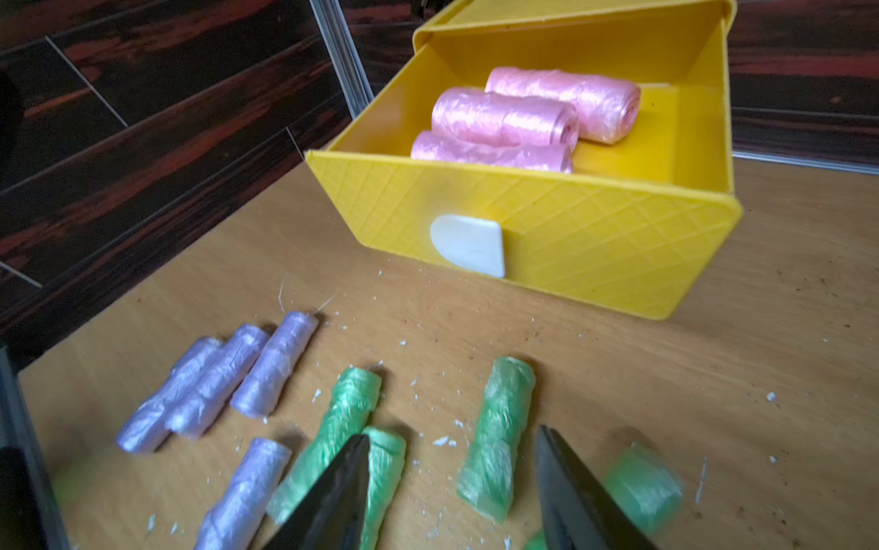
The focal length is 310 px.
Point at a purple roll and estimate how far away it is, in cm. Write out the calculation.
Position in the image: (254, 399)
Edge pixels: (261, 354), (291, 373)
Span in pixels = √((291 - 261)² + (373 - 354)²) = 36 px
Physical span ≈ 3.5 cm
Distance = focal length × physical span / span in pixels = 310 × 3.5 / 36 = 30.1 cm
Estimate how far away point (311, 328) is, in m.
0.345
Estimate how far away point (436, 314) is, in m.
0.344
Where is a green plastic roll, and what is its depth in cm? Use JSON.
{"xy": [486, 470], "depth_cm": 21.2}
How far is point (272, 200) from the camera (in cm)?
56.5
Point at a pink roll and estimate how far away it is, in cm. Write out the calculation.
Position in the image: (477, 117)
Edge pixels: (432, 111), (579, 129)
Span in pixels = √((579 - 432)² + (129 - 111)²) = 148 px
Physical span ≈ 10.0 cm
Distance = focal length × physical span / span in pixels = 310 × 10.0 / 148 = 20.9 cm
